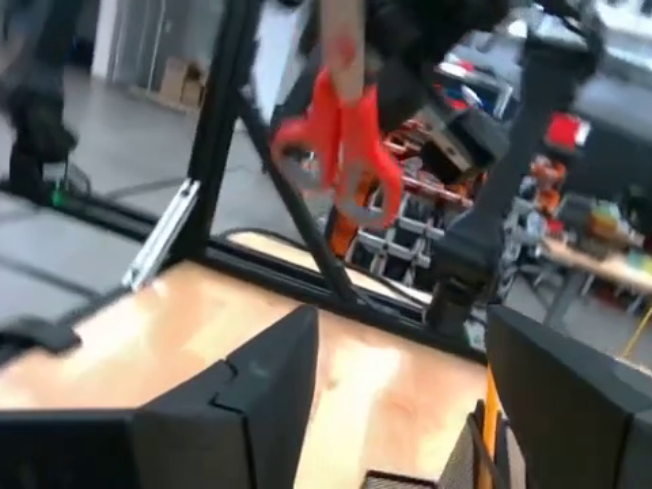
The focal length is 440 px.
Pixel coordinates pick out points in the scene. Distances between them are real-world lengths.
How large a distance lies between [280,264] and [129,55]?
19.016 ft

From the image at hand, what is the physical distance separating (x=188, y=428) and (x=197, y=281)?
52.4cm

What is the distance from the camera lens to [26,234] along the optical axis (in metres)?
2.283

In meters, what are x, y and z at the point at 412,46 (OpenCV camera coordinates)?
(0.046, -0.104, 0.228)

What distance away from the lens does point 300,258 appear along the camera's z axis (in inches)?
26.42

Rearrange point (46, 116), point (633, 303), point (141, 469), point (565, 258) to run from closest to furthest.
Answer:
point (141, 469), point (46, 116), point (565, 258), point (633, 303)

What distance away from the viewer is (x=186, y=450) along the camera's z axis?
0.045 metres

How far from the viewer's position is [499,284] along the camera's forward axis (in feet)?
1.731

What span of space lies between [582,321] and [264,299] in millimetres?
3495

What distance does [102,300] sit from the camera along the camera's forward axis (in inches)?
18.01

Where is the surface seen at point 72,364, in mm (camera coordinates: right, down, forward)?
(-201, 96, 363)

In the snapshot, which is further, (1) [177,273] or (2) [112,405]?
(1) [177,273]

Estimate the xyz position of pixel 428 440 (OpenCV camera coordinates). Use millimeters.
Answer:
(94, 179, 391)

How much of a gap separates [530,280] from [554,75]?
3634 millimetres

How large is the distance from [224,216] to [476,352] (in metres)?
2.782

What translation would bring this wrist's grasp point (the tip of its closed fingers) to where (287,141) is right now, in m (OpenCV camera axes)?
(-0.038, -0.069, 0.107)

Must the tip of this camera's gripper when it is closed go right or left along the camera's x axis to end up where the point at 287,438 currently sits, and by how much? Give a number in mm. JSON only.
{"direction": "left", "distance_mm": 26}

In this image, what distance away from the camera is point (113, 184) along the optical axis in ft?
10.250

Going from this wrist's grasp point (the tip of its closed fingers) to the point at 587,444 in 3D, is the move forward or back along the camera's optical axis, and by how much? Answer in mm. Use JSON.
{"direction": "back", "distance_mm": 46}

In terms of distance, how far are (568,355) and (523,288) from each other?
383.2cm

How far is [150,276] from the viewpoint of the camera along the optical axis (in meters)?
0.518

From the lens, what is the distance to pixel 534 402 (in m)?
0.077

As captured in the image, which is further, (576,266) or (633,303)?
(633,303)

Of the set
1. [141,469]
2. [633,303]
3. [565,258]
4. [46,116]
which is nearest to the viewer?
[141,469]

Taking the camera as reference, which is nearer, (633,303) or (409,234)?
(409,234)

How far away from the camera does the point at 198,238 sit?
0.589 meters

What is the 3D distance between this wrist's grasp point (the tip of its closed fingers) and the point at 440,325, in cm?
47.9
